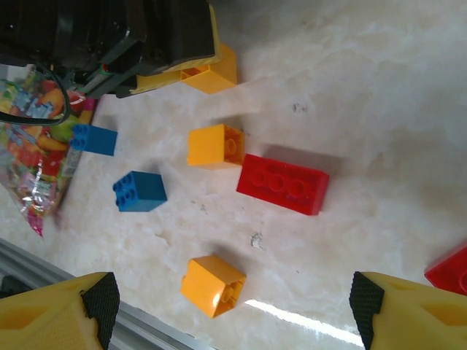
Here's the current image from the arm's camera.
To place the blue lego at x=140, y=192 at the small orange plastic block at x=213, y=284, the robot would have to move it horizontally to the right in the image.
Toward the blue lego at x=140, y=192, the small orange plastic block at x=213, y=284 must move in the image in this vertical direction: up.
